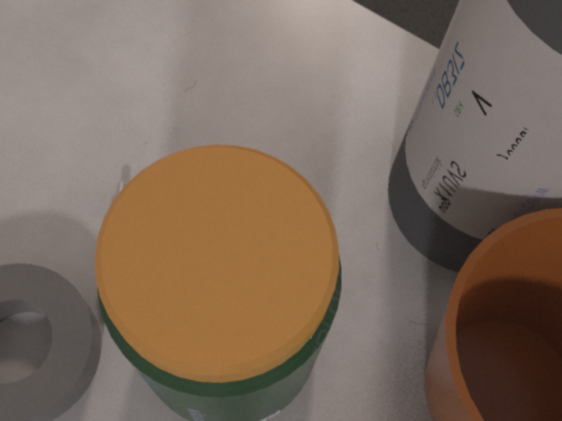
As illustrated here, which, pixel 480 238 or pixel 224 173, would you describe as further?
pixel 480 238

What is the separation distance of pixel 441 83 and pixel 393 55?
12.4 centimetres

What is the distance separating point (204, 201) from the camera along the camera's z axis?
0.646ft

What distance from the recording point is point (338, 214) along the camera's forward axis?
0.318 meters

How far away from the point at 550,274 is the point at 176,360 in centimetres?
14.8

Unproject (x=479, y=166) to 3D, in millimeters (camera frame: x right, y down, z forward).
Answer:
(64, -14, 233)

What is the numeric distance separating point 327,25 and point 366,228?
0.109m

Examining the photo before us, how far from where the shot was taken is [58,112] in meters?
0.332

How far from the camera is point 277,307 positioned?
0.186 m

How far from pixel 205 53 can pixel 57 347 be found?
156mm

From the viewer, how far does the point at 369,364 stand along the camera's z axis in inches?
11.55

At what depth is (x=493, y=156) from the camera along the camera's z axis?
22.3 cm

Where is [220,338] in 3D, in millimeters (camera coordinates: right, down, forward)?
(-15, 32, 183)

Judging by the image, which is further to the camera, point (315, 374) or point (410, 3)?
point (410, 3)

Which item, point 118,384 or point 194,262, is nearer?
point 194,262

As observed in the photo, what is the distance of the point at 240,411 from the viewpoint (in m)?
0.231

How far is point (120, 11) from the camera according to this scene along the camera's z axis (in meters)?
0.355
